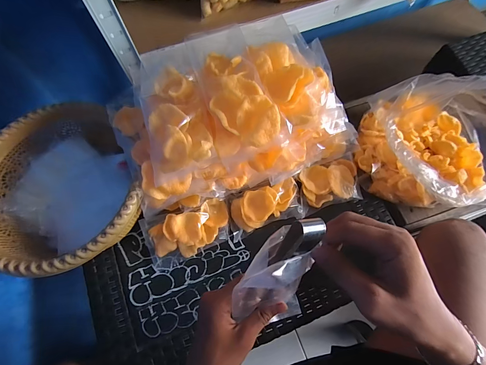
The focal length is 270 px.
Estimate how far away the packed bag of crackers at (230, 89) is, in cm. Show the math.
Opposite edges: (218, 31), (262, 170)
Physical size ≈ 19.7 cm
Size in pixels = √((262 − 218)² + (170 − 31)²) = 146 px
Depth = focal length × physical size / size in pixels = 270 × 19.7 / 146 = 36.4 cm
